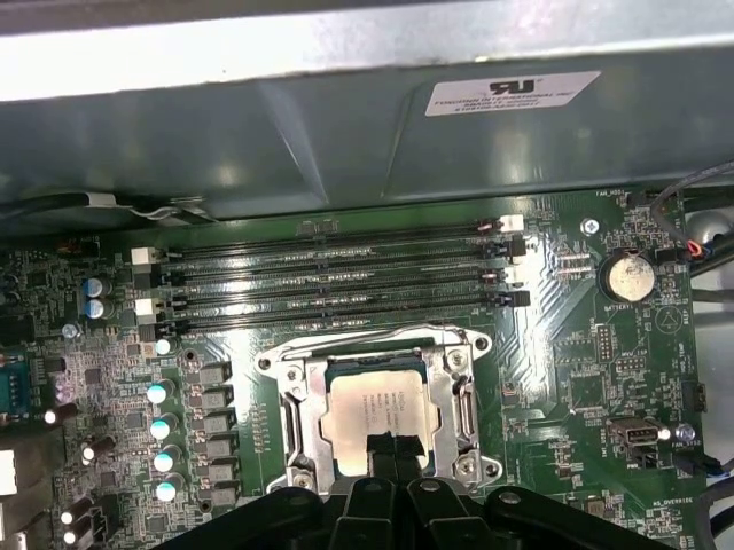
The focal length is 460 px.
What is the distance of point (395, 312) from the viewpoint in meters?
0.198

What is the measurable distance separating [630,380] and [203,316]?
191mm

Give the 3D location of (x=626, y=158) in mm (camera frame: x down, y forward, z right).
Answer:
(-42, 155, 90)

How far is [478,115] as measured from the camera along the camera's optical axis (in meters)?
0.099

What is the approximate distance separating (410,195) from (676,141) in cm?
9.3

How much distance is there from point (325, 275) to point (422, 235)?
0.150 ft

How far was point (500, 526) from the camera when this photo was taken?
104 mm

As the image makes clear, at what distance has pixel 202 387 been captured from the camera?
0.197m

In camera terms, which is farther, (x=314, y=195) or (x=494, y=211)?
(x=494, y=211)

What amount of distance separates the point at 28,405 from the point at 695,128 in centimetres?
26.7

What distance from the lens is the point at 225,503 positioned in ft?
0.629

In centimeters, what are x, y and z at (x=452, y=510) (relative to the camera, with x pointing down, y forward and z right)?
(5.2, 10.2, 1.9)

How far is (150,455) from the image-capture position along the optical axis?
0.198 metres

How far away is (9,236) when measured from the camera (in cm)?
17.9

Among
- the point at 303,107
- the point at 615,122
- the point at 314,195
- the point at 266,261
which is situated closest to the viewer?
the point at 303,107

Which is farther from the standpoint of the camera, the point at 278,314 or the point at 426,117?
the point at 278,314

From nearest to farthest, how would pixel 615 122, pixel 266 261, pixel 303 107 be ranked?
pixel 303 107 < pixel 615 122 < pixel 266 261

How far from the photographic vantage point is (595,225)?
19.8 cm

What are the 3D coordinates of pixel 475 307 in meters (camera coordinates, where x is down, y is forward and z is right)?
(0.012, 0.199, 0.047)

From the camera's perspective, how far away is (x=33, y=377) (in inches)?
7.74

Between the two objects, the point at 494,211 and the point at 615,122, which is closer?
the point at 615,122

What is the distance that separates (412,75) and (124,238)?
16.7 cm

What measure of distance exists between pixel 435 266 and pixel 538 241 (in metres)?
0.048
